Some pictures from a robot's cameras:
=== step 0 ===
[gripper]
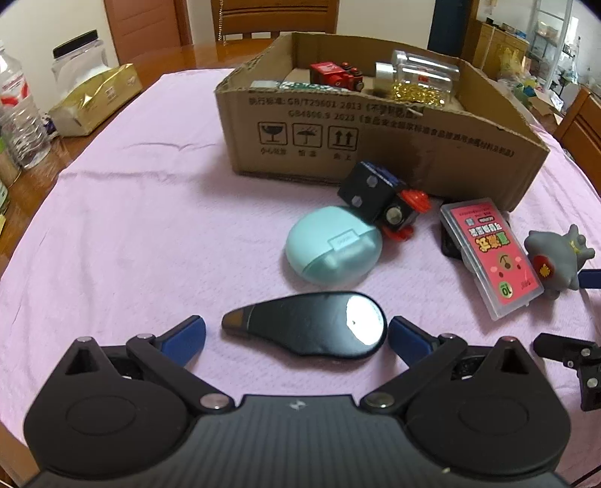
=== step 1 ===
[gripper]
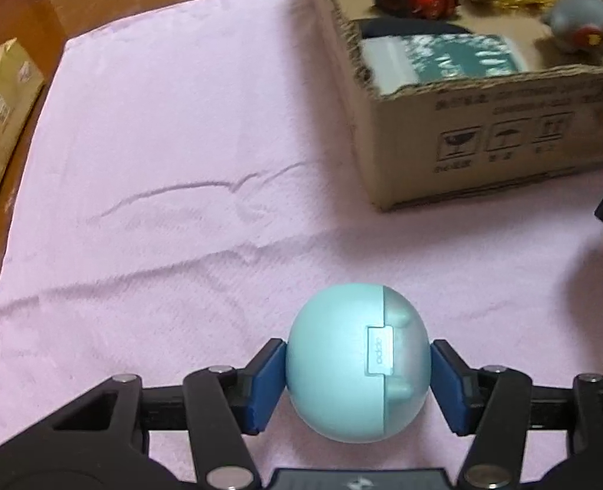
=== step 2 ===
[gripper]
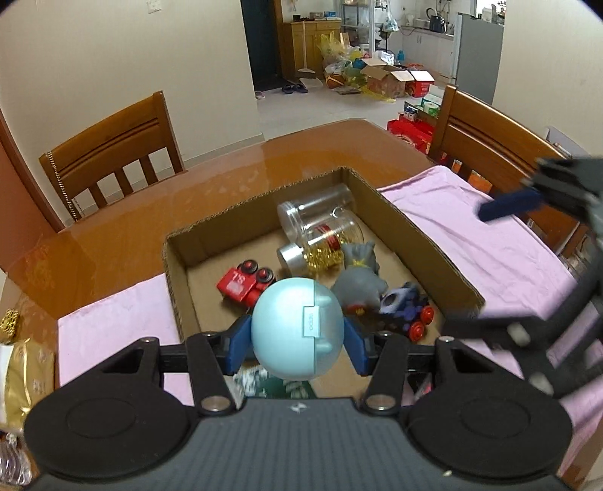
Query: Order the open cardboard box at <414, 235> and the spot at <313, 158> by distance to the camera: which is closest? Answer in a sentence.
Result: Between the open cardboard box at <414, 235> and the spot at <313, 158>, the lens is nearest to the open cardboard box at <414, 235>.
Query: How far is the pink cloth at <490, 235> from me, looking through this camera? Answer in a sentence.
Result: The pink cloth at <490, 235> appears at a camera distance of 35.1 cm.
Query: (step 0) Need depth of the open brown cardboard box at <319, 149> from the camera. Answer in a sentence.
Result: The distance from the camera to the open brown cardboard box at <319, 149> comes out to 18.7 cm.
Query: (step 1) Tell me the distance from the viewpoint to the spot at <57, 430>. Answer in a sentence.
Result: The spot at <57, 430> appears at a camera distance of 6.9 cm.
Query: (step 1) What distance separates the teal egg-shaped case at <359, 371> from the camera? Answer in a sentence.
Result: The teal egg-shaped case at <359, 371> lies at roughly 13.3 cm from the camera.
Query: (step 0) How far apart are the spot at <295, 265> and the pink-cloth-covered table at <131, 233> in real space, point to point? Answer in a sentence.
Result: Measured in 3D, the distance from the spot at <295, 265> to the pink-cloth-covered table at <131, 233> is 13.1 cm.
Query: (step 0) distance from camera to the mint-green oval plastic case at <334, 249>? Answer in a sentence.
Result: Relative to the camera, the mint-green oval plastic case at <334, 249> sits at a depth of 15.3 cm.
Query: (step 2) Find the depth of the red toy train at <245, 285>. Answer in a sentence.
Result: The camera sees the red toy train at <245, 285> at a depth of 28.5 cm.
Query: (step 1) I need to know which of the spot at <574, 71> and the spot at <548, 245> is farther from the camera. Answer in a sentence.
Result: Between the spot at <574, 71> and the spot at <548, 245>, the more distant from the lens is the spot at <548, 245>.
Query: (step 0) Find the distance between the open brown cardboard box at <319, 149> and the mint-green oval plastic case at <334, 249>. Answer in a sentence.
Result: The open brown cardboard box at <319, 149> and the mint-green oval plastic case at <334, 249> sit about 7.8 cm from each other.
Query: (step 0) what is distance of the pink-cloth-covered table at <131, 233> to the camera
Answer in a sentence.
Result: From the lens, the pink-cloth-covered table at <131, 233> is about 18.7 cm away.
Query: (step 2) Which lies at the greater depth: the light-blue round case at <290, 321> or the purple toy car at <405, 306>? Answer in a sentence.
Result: Of the light-blue round case at <290, 321> and the purple toy car at <405, 306>, the one sitting further away is the purple toy car.
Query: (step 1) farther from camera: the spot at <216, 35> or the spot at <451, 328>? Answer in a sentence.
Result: Of the two, the spot at <216, 35> and the spot at <451, 328>, the farther is the spot at <216, 35>.
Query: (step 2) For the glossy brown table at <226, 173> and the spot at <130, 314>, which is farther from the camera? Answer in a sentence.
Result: Between the glossy brown table at <226, 173> and the spot at <130, 314>, the one lying at greater depth is the glossy brown table at <226, 173>.
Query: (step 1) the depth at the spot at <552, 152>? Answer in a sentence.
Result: The distance from the camera to the spot at <552, 152> is 18.9 cm.
